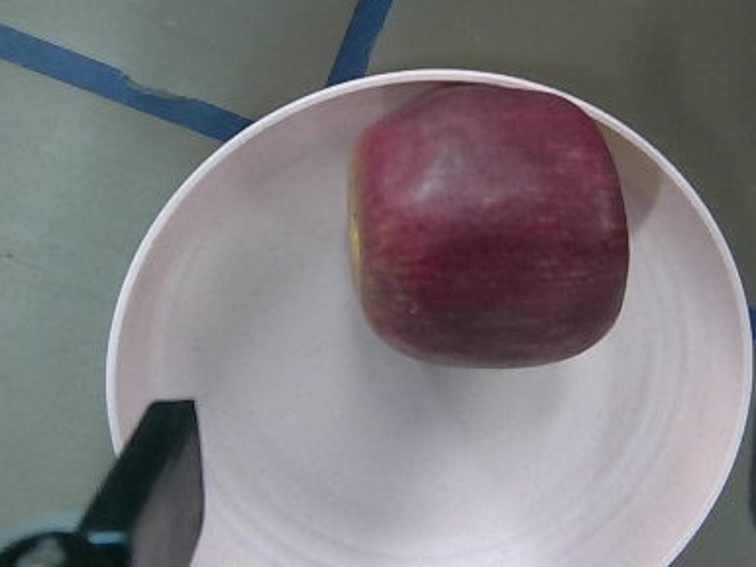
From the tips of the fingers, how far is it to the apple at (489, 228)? 2.6 inches
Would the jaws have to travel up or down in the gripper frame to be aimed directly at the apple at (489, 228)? up
